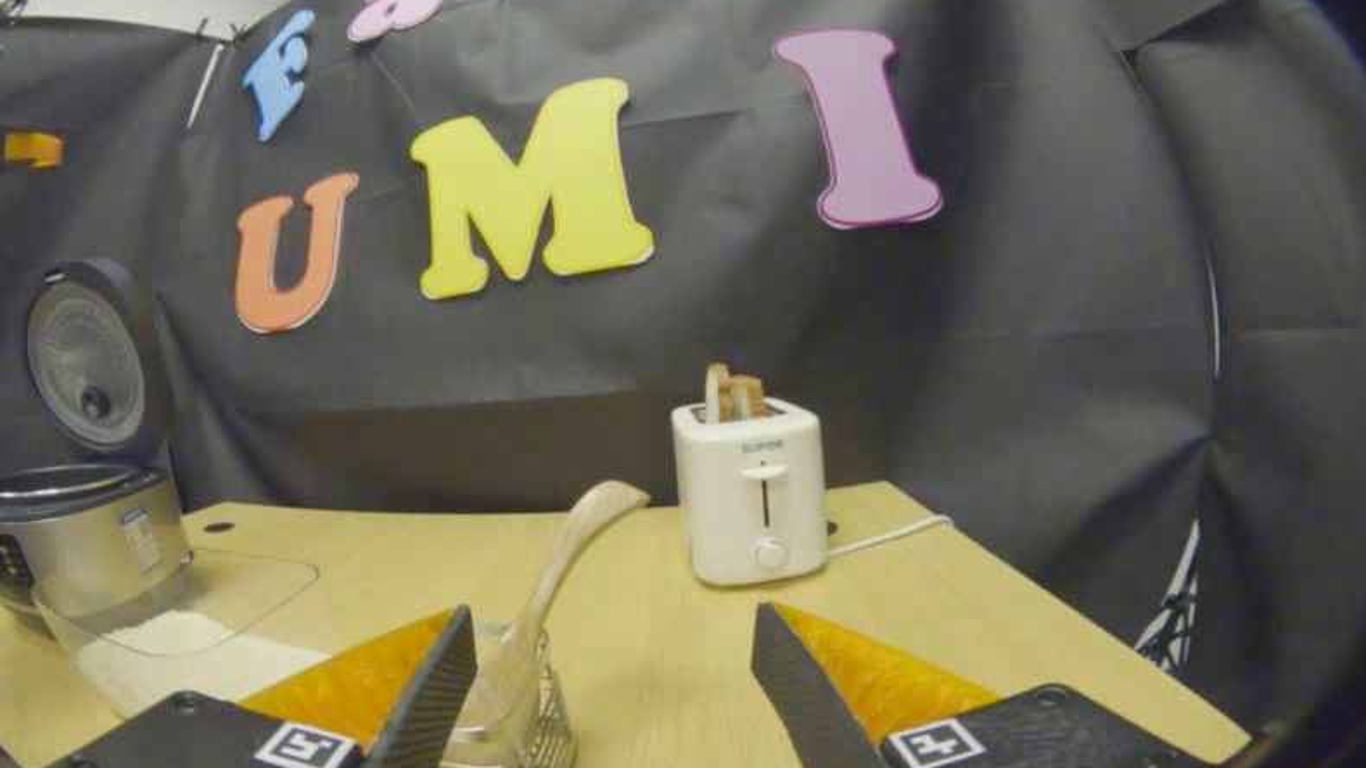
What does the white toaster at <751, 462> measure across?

To fit around the white toaster at <751, 462>, the fingers should spread 125 mm.

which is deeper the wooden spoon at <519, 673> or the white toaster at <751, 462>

Of the wooden spoon at <519, 673> and the white toaster at <751, 462>, the camera is farther from the white toaster.

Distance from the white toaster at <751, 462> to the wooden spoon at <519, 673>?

Measured in 3D, the distance from the wooden spoon at <519, 673> to the white toaster at <751, 462> is 297 mm.

